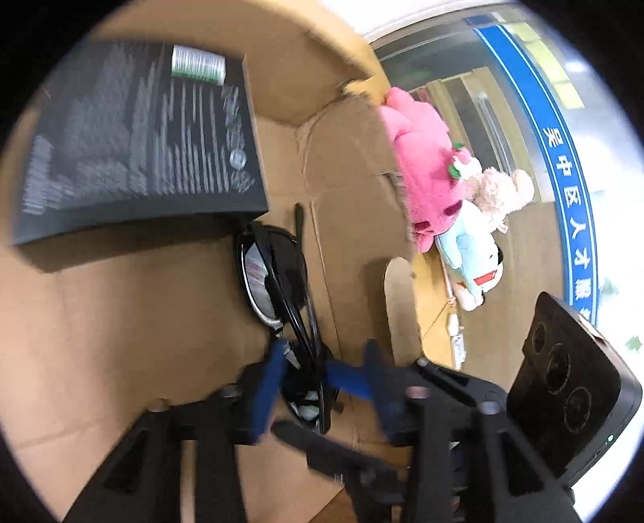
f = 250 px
<question>Farther one, the cardboard box at column 120, row 322 or the pink plush at column 426, row 168?</question>
<answer>pink plush</answer>
<question>how far away is the point at column 243, row 206 from the camera in this shot
Use millimeters. Roughly is fine. Leave out the unit.</question>
<answer>77</answer>
<question>Let me check the distance from the pink plush at column 426, row 168 to the point at column 243, row 206. Use millimeters. Roughly is fine. Leave out the unit.</question>
<answer>228</answer>
<question>How long would a straight line from the black carton at column 136, row 141 to the cardboard box at column 120, row 322 be, in millimeters? Roughly is fine. Leave out the unit.</question>
<answer>69</answer>
<question>How much distance separates the camera from the black carton at column 136, row 141, in millimeters? Roughly is fine. Leave out the unit.</question>
<answer>47</answer>
<question>For the point at column 511, row 279 and the point at column 332, row 211, which is farther from the camera?</question>
<answer>point at column 511, row 279</answer>
<question>From where this photo was taken, how far away is the point at column 524, row 185, in millimeters? Roughly is fine. Leave out the unit.</question>
<answer>349</answer>
